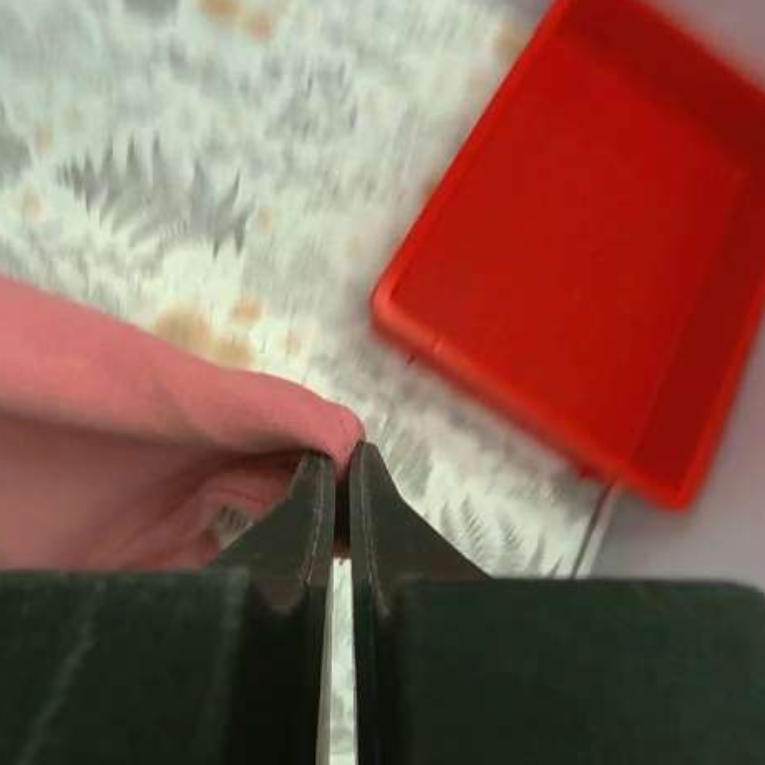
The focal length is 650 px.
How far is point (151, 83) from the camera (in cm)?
54.8
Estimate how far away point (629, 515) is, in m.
0.56
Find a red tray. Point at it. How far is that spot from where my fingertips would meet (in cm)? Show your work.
Where the fingertips would meet: at (346, 458), depth ≈ 14.9 cm
Red tray: at (581, 274), depth ≈ 60.5 cm
Ahead = object depth − fingertip depth = 60.5 − 14.9 = 45.6 cm
Right of the fingertips ≈ 21.5 cm
Down from the fingertips ≈ -11.2 cm
Straight-line distance = √(ahead² + right² + down²) = √(45.6² + 21.5² + (-11.2)²) = 51.6 cm
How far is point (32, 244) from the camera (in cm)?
49.1
